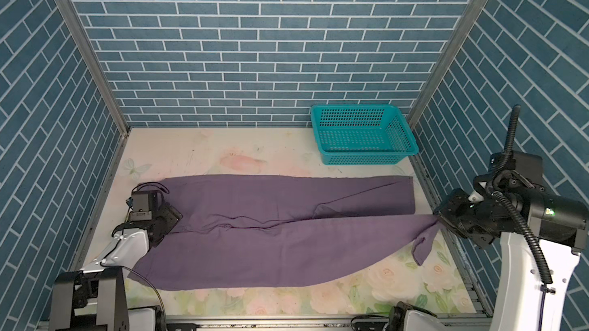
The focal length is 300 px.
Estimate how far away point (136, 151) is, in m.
1.164
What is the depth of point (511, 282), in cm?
38.9
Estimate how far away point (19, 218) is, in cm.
70.7
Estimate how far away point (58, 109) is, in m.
0.852
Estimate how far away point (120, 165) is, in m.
1.114
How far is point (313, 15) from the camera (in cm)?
90.8
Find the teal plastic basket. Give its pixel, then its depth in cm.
(375, 135), 121.8 cm
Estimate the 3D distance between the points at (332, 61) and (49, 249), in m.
1.039
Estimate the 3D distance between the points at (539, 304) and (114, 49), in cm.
116.0
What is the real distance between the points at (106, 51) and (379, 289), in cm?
113.3
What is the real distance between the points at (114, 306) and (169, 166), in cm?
72.3
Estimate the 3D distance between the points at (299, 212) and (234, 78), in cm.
52.8
